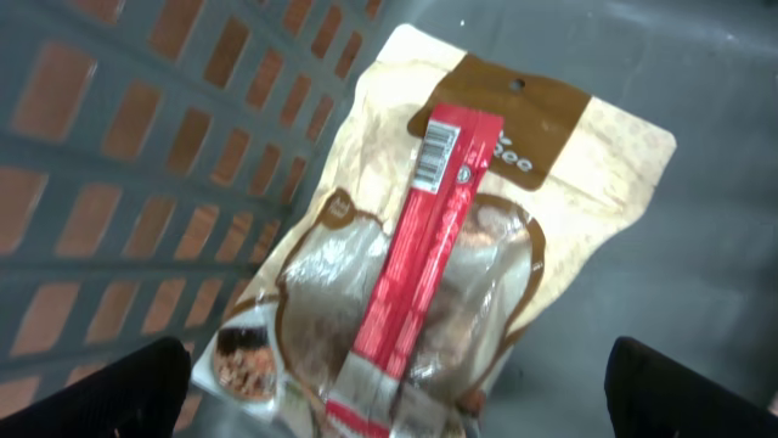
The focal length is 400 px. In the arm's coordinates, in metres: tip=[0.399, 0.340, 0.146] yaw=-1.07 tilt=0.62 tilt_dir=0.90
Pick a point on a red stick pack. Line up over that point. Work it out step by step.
Red stick pack: pixel (419, 268)
Going straight down, the gripper lands at: (440, 315)
Error right in the picture ~ -0.009 m
Error up in the picture ~ 0.022 m
Picture right, in the arm's axes = (cos(yaw), sin(yaw)) = (cos(-1.07), sin(-1.07)) = (0.480, -0.877)
Picture up, in the arm's axes = (-sin(yaw), cos(yaw)) = (0.877, 0.480)
Move = error right * picture right + error up * picture up = -0.009 * (0.480, -0.877) + 0.022 * (0.877, 0.480) = (0.015, 0.018) m
Target = tip + move = (0.399, 0.340) + (0.015, 0.018) = (0.414, 0.358) m
Distance to move = sqrt(0.015**2 + 0.018**2) = 0.023 m
Lined up to begin with (within 0.02 m)? 0.023 >= 0.02, so no
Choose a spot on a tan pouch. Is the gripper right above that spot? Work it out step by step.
Tan pouch: pixel (330, 280)
Going straight down, the gripper lands at: (440, 315)
Error right in the picture ~ -0.059 m
Error up in the picture ~ 0.014 m
Picture right, in the arm's axes = (cos(yaw), sin(yaw)) = (cos(-1.07), sin(-1.07)) = (0.480, -0.877)
Picture up, in the arm's axes = (-sin(yaw), cos(yaw)) = (0.877, 0.480)
Move = error right * picture right + error up * picture up = -0.059 * (0.480, -0.877) + 0.014 * (0.877, 0.480) = (-0.016, 0.058) m
Target = tip + move = (0.399, 0.340) + (-0.016, 0.058) = (0.383, 0.398) m
Distance to move = sqrt((-0.016)**2 + 0.058**2) = 0.060 m
Lined up (within 0.02 m)? 0.060 >= 0.02, so no
